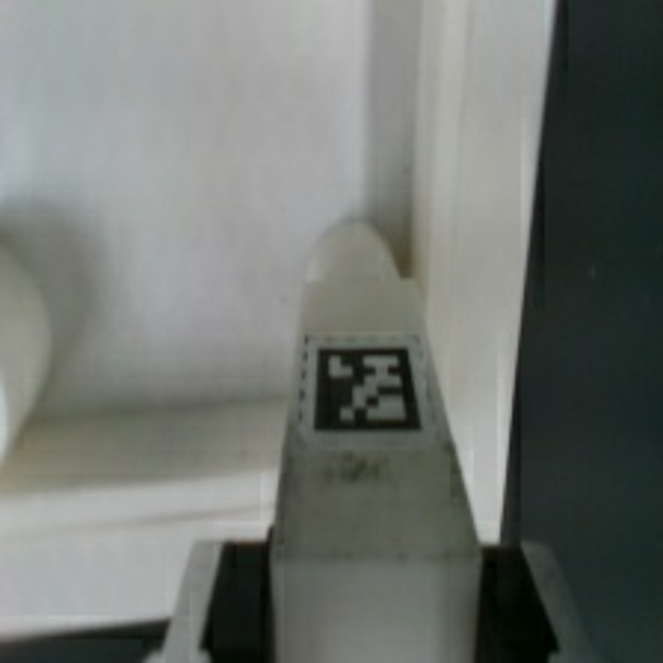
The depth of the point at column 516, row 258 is 0.129 m.
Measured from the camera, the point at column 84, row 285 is 0.150 m away.
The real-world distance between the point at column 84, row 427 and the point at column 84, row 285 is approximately 0.028 m.
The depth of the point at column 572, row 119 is 0.150 m.
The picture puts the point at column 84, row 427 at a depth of 0.158 m.
